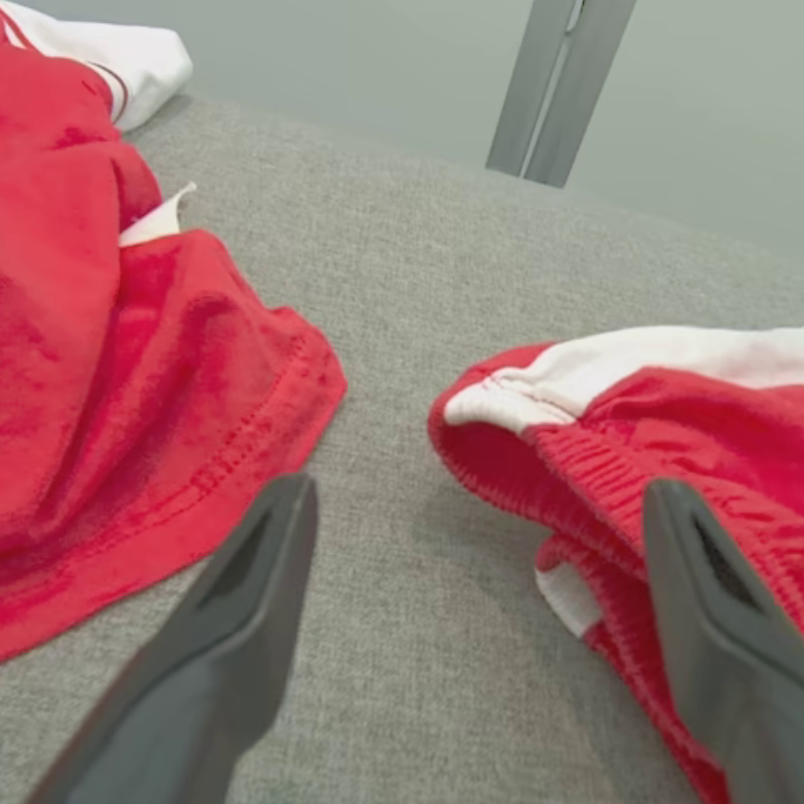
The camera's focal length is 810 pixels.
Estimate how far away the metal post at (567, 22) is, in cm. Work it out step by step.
Real span ≈ 7.5 cm
Edge pixels: (532, 11), (621, 40)
Span in pixels = sqrt((621 - 532)^2 + (40 - 11)^2) = 94 px
Depth = focal length * real span / span in pixels = 810 * 7.5 / 94 = 64.6 cm
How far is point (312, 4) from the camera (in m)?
0.625
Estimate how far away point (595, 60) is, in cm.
65.7
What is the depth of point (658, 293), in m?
0.313
